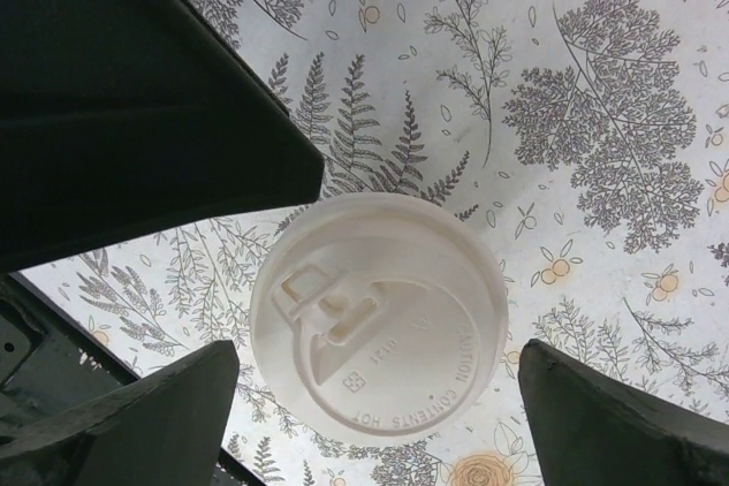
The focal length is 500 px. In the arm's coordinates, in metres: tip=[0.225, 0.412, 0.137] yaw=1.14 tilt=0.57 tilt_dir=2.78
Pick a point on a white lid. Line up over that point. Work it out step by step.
White lid: pixel (381, 305)
Spot straight below the gripper: (377, 326)
Offset right in the image: about 0.001 m
Offset up in the image: about 0.007 m
Image right, in the arm's axes = (cos(yaw), sin(yaw)) = (cos(1.14), sin(1.14)) = (0.418, 0.909)
Image up, in the arm's axes = (-sin(yaw), cos(yaw)) = (-0.909, 0.418)
Move = offset right * image right + offset up * image up = 0.001 * (0.418, 0.909) + 0.007 * (-0.909, 0.418) = (-0.006, 0.004) m
Target = tip + move = (0.225, 0.412) + (-0.006, 0.004) = (0.219, 0.416) m
Length of the move = sqrt((-0.006)^2 + 0.004^2) = 0.007 m
Lined up to begin with (within 0.02 m)? 0.007 < 0.02, so yes
